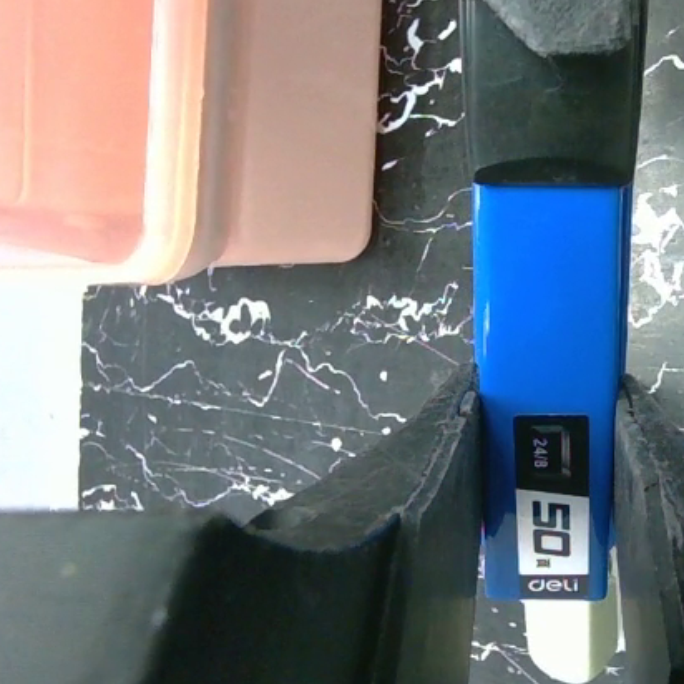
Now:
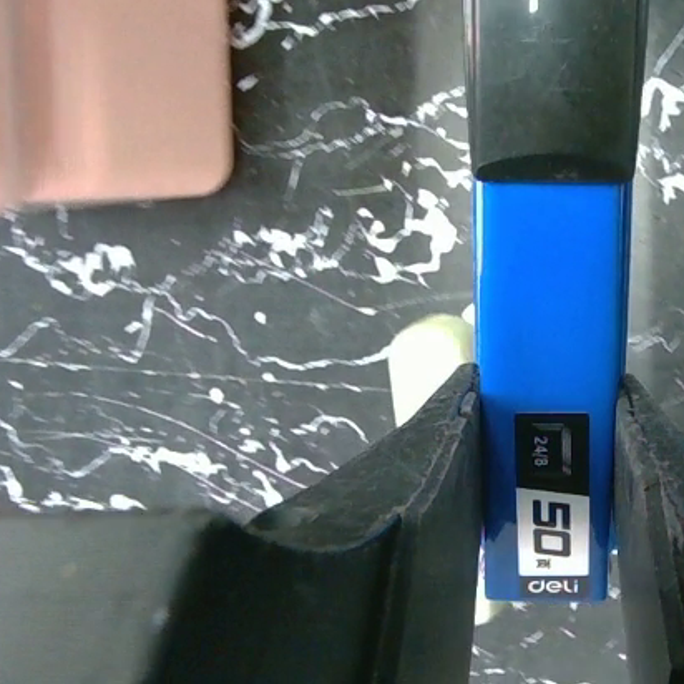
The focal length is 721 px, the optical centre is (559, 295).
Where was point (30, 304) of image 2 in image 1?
[173, 346]
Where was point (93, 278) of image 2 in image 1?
[232, 327]
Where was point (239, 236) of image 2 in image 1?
[371, 300]
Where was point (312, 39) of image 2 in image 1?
[451, 128]
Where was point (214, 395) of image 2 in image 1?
[334, 444]
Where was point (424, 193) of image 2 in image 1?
hidden
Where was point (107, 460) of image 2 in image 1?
[227, 495]
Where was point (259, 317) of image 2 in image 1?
[382, 375]
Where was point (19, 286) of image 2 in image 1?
[165, 329]
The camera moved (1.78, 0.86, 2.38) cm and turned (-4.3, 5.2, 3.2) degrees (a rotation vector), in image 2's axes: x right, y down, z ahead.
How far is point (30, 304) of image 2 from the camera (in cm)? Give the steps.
Same point in image 1: (173, 346)
Lens distortion: too large to triangulate
Depth by eye ≈ 39.3 cm
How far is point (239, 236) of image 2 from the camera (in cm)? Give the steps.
Same point in image 1: (371, 300)
Lens distortion: small
Corrected for the turn = (371, 300) rotated by (4.3, -5.2, -3.2) degrees = (298, 258)
Shift in x = 298 − 239 = 59 px
Pixels from centre = 298 − 559 = -261 px
Depth = (focal length × move right − pixels from centre × move ahead) ÷ shift = (721 × 1.78 − (-261) × 2.38) ÷ 59 = (1283.38 − (-621.18)) ÷ 59 = 1904.56 ÷ 59 = 32.3 cm
